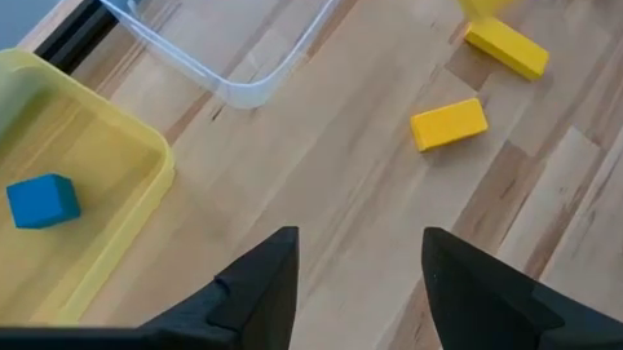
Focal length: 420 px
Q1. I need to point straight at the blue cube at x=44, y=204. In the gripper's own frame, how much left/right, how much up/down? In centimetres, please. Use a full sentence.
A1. To center the blue cube at x=44, y=204 on the tool axis, the gripper moves 19.9 centimetres to the left and 5.6 centimetres down.

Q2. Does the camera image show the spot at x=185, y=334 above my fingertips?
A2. No.

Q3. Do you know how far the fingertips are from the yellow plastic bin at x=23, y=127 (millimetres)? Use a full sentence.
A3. The gap from the gripper tips to the yellow plastic bin at x=23, y=127 is around 309 millimetres.

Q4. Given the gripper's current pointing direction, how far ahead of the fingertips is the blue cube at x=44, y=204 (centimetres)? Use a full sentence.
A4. The fingertips would draw level with the blue cube at x=44, y=204 after a forward move of 15.4 centimetres.

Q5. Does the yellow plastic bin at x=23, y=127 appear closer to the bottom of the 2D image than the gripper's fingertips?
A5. No.

